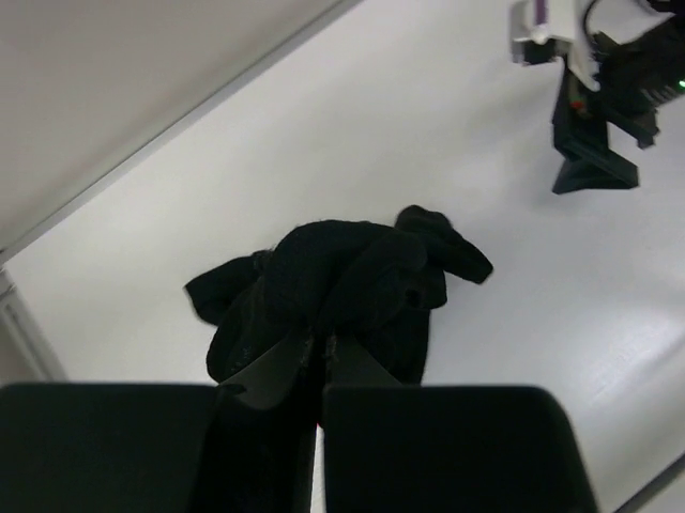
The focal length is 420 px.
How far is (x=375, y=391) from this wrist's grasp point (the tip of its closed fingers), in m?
0.116

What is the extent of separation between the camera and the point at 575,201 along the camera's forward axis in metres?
0.531

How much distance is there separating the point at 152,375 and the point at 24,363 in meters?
0.190

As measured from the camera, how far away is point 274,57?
0.596 meters

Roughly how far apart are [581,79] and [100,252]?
0.580 metres

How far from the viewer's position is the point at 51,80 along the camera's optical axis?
42.5 centimetres

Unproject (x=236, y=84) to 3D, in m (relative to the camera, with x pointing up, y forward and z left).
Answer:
(0.248, 0.591, 0.151)

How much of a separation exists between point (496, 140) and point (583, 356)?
0.292 metres

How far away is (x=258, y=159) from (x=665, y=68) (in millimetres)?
439

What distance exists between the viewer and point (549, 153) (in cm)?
54.4

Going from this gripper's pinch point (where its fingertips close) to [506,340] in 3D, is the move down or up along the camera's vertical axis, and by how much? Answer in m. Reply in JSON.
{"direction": "down", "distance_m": 0.081}

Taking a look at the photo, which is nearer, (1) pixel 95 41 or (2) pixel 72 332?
(1) pixel 95 41

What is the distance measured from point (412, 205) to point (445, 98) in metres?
0.161

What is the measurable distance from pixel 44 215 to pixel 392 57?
52.8 cm

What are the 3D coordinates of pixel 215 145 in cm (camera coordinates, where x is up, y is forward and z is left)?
(15.8, 57.7, 17.5)

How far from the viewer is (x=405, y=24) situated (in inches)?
23.23

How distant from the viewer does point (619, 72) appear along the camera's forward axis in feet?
1.054

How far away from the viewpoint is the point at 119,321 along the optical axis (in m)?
0.545

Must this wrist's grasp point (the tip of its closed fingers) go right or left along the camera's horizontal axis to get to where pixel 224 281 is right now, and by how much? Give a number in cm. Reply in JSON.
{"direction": "left", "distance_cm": 13.8}

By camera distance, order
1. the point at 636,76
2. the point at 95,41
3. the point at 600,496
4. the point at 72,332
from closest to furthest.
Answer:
the point at 636,76
the point at 95,41
the point at 600,496
the point at 72,332

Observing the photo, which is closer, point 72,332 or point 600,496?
point 600,496

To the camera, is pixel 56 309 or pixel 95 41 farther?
pixel 56 309

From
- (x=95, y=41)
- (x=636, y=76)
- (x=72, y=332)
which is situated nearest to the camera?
(x=636, y=76)

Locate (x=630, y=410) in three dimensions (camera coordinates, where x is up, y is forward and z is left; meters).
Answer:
(-0.176, 0.485, -0.337)

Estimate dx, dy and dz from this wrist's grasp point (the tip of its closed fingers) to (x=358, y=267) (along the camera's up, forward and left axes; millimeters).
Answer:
(14, -3, -11)

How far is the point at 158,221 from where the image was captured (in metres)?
0.563

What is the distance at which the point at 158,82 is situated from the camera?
520 mm
